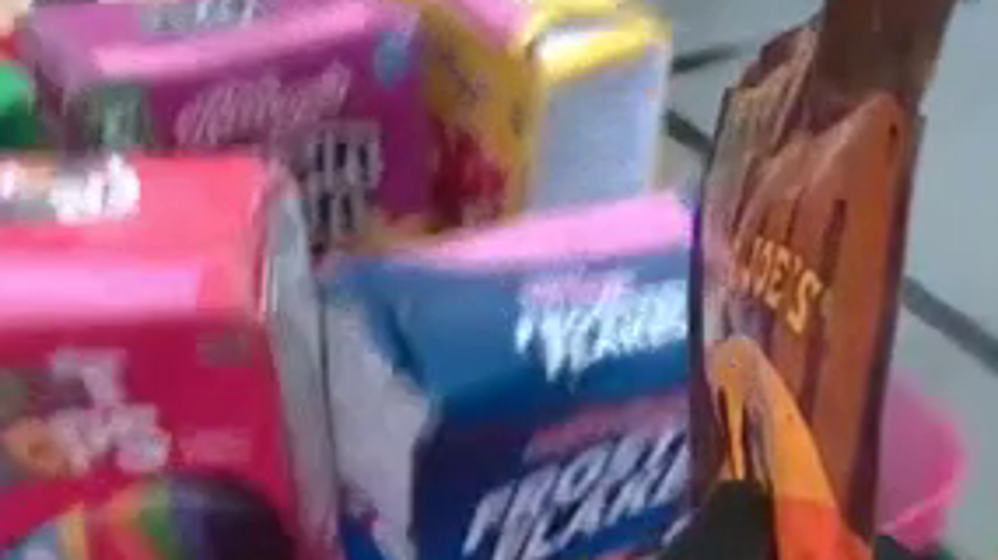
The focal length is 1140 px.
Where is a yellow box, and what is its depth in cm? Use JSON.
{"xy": [548, 50], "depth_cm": 23.3}
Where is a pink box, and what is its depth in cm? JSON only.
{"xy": [40, 397], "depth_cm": 16.8}
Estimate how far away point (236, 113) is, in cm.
22.6
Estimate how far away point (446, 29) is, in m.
0.248
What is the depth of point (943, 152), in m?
2.172
